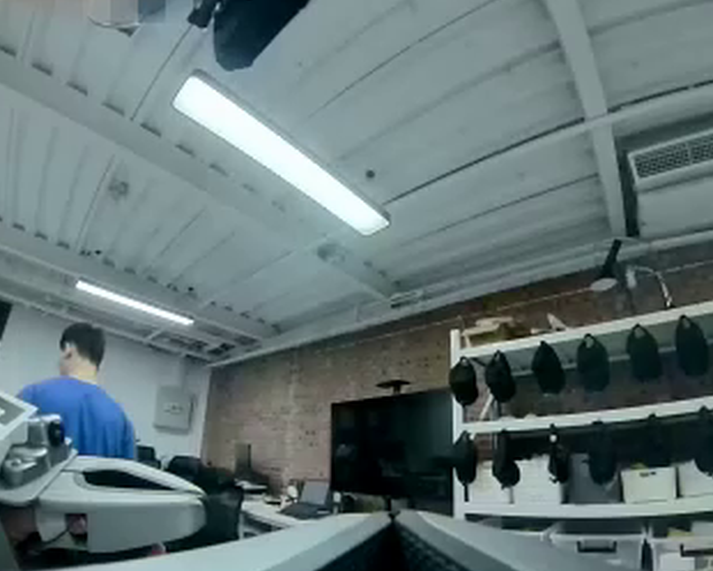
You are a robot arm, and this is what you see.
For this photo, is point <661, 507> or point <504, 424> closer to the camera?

point <661, 507>

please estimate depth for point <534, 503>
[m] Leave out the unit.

1.27

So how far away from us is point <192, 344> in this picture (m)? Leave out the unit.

5.35

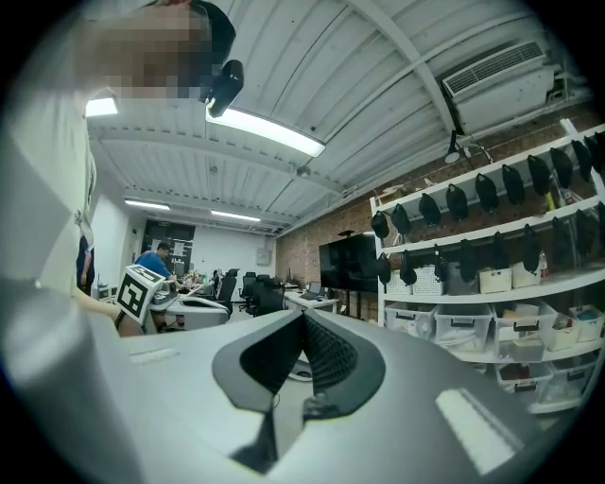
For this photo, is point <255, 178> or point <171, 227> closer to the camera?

point <255, 178>

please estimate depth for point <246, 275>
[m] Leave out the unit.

4.61

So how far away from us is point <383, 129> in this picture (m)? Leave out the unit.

1.35

